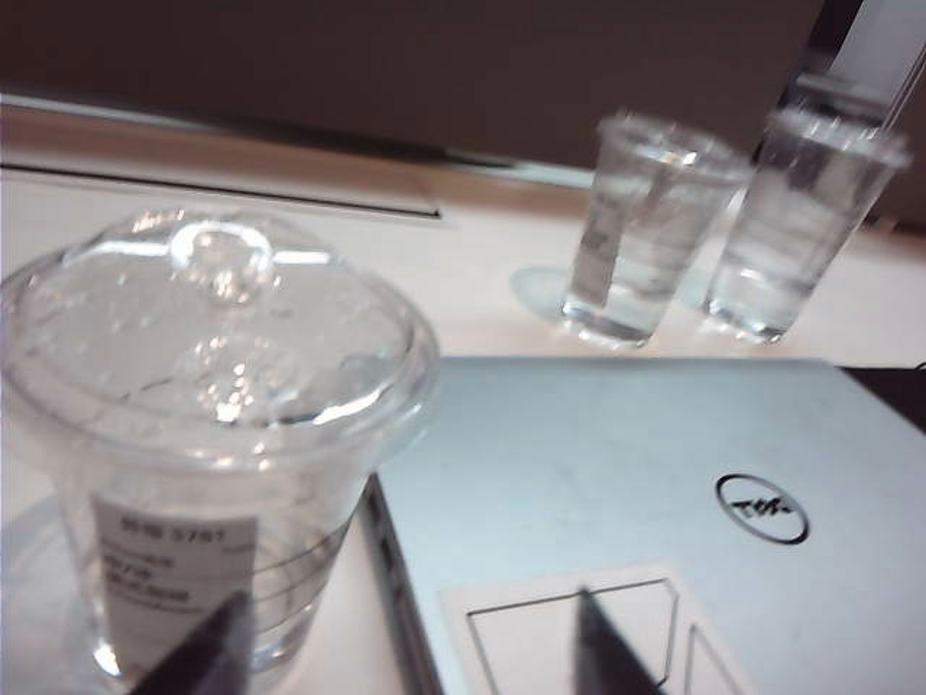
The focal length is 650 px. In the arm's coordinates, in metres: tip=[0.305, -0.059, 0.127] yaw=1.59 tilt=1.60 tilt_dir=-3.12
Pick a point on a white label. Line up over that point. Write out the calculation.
White label: pixel (171, 568)
Where the gripper would land: below the picture
Gap right in the picture ~ -0.046 m
Gap up in the picture ~ 0.031 m
Picture right, in the arm's axes = (cos(yaw), sin(yaw)) = (cos(1.59), sin(1.59)) = (-0.019, 1.000)
Picture up, in the arm's axes = (-sin(yaw), cos(yaw)) = (-1.000, -0.019)
Move = gap right * picture right + gap up * picture up = -0.046 * (-0.019, 1.000) + 0.031 * (-1.000, -0.019) = (-0.030, -0.047) m
New position = tip + move = (0.305, -0.059) + (-0.030, -0.047) = (0.275, -0.106) m
Distance to move = sqrt((-0.030)**2 + (-0.047)**2) = 0.056 m
Lined up already (within 0.02 m)? 0.056 >= 0.02, so no
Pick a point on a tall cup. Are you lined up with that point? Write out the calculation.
Tall cup: pixel (210, 380)
Where the gripper would land: below the picture
Gap right in the picture ~ -0.044 m
Gap up in the picture ~ 0.045 m
Picture right, in the arm's axes = (cos(yaw), sin(yaw)) = (cos(1.59), sin(1.59)) = (-0.019, 1.000)
Picture up, in the arm's axes = (-sin(yaw), cos(yaw)) = (-1.000, -0.019)
Move = gap right * picture right + gap up * picture up = -0.044 * (-0.019, 1.000) + 0.045 * (-1.000, -0.019) = (-0.044, -0.045) m
New position = tip + move = (0.305, -0.059) + (-0.044, -0.045) = (0.261, -0.104) m
Distance to move = sqrt((-0.044)**2 + (-0.045)**2) = 0.063 m
Lined up (within 0.02 m)? 0.063 >= 0.02, so no
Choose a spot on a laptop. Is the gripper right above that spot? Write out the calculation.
Laptop: pixel (734, 506)
Where the gripper would land: below the picture
Gap right in the picture ~ 0.141 m
Gap up in the picture ~ 0.159 m
Picture right, in the arm's axes = (cos(yaw), sin(yaw)) = (cos(1.59), sin(1.59)) = (-0.019, 1.000)
Picture up, in the arm's axes = (-sin(yaw), cos(yaw)) = (-1.000, -0.019)
Move = gap right * picture right + gap up * picture up = 0.141 * (-0.019, 1.000) + 0.159 * (-1.000, -0.019) = (-0.162, 0.138) m
New position = tip + move = (0.305, -0.059) + (-0.162, 0.138) = (0.143, 0.079) m
Distance to move = sqrt((-0.162)**2 + 0.138**2) = 0.213 m
Lined up (within 0.02 m)? 0.213 >= 0.02, so no
